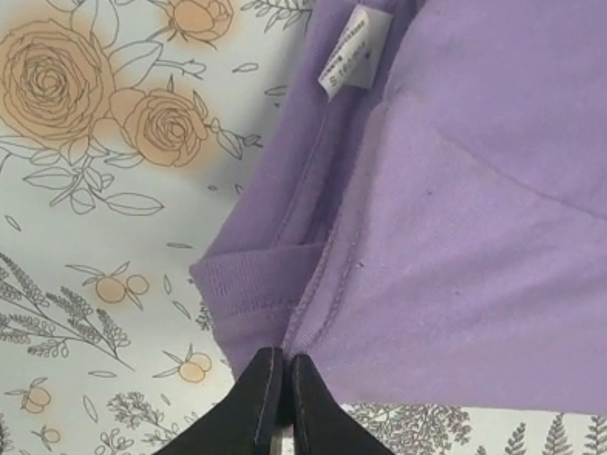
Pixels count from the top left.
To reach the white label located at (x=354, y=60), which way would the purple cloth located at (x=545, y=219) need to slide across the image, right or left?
left
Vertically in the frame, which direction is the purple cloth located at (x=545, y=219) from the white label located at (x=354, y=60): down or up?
down
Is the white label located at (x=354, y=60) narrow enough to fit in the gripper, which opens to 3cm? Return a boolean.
true
